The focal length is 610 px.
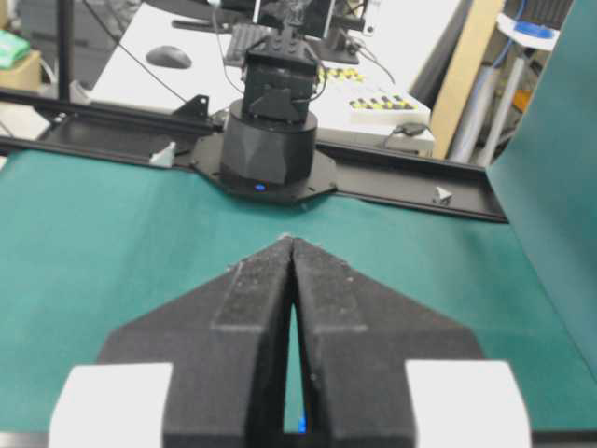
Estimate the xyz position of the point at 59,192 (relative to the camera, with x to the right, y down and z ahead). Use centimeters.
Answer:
(-27.7, -4.7, 71.4)

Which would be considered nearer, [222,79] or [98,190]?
[98,190]

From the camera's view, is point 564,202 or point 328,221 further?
point 328,221

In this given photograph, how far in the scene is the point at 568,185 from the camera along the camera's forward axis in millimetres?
625

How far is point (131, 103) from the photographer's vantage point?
3.261 feet

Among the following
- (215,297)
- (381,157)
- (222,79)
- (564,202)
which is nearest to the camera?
(215,297)

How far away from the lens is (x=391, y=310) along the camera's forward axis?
0.09 m

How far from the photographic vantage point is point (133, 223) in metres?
0.69

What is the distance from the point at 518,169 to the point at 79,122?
615 millimetres

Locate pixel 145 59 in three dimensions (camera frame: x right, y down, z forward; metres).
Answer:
(-0.291, -0.340, 1.188)

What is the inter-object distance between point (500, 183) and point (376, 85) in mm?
539

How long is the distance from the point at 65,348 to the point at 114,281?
3.95 inches

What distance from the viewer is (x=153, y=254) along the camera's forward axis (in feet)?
2.11

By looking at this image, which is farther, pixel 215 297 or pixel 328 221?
pixel 328 221

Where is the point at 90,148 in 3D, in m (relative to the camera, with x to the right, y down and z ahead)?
(-0.273, -0.112, 0.813)

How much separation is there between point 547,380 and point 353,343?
573 millimetres

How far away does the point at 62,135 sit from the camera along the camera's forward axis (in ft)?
2.76

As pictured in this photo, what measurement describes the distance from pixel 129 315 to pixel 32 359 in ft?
0.31

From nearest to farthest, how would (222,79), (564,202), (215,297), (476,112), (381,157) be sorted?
1. (215,297)
2. (564,202)
3. (381,157)
4. (222,79)
5. (476,112)

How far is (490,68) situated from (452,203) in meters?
1.70

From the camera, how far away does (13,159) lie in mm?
762

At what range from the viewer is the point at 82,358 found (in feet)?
1.64

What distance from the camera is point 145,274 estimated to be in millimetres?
611
